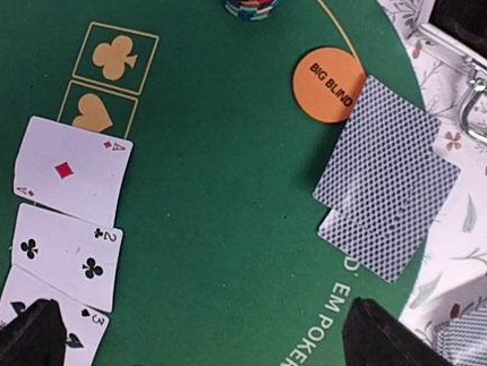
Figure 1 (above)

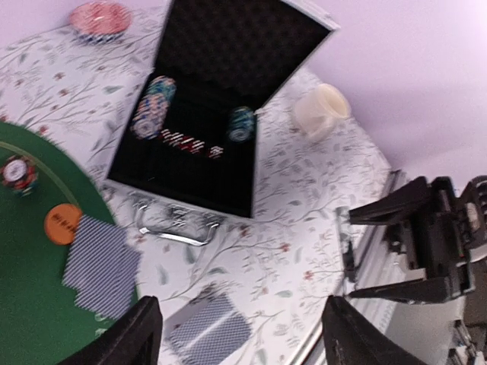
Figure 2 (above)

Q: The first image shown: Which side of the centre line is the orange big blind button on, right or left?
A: right
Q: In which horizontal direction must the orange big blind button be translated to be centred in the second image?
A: right
